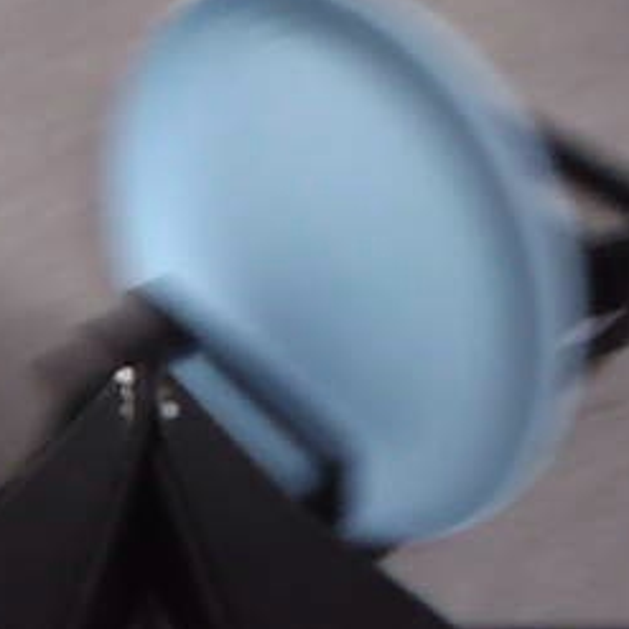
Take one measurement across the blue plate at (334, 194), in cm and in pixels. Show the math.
Real span ≈ 20.2 cm
Edges: (168, 24), (551, 450)
Apparent span = √((551 − 168)² + (450 − 24)²) = 573 px
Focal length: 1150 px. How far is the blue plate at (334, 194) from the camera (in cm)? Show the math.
Distance from the camera = focal length × real span / apparent span = 1150 × 20.2 / 573 = 40.5 cm
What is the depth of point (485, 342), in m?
0.364
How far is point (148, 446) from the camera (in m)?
0.110
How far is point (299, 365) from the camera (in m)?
0.423
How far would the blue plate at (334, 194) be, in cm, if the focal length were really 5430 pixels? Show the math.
Distance from the camera = focal length × real span / apparent span = 5430 × 20.2 / 573 = 191.4 cm
